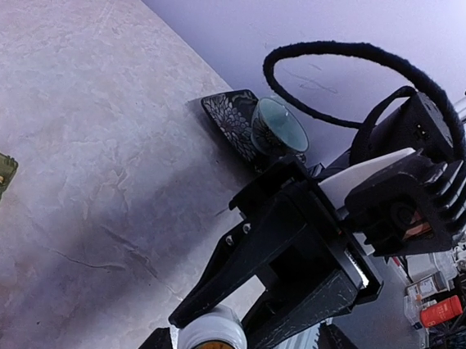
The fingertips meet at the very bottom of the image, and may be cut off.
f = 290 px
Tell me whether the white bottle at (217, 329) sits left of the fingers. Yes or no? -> yes
